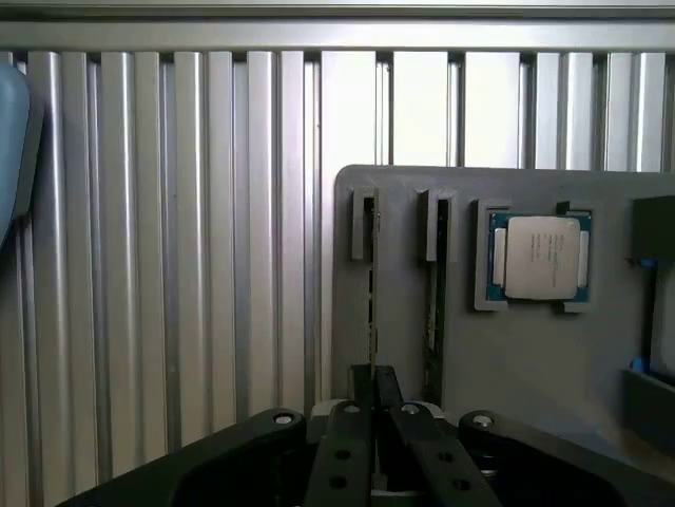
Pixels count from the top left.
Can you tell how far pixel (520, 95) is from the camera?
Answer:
about 9.0 in
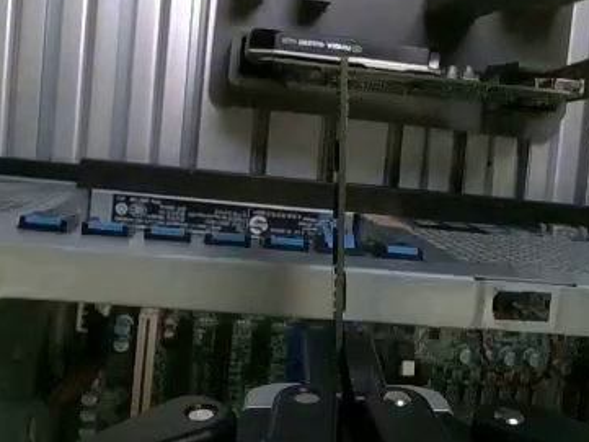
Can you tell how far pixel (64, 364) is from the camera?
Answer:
about 13.1 in
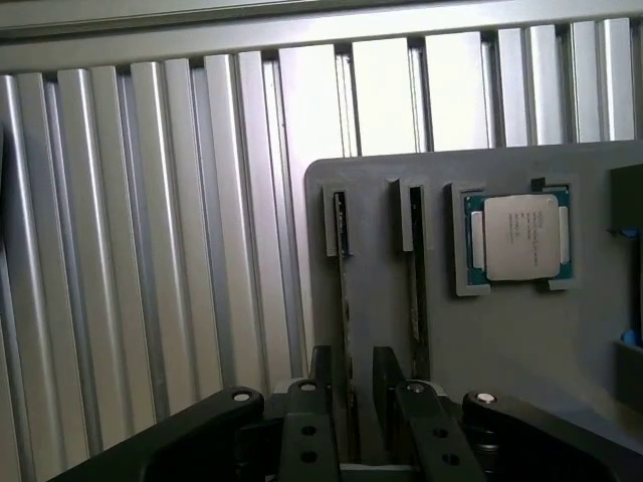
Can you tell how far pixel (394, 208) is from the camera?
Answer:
about 8.2 in
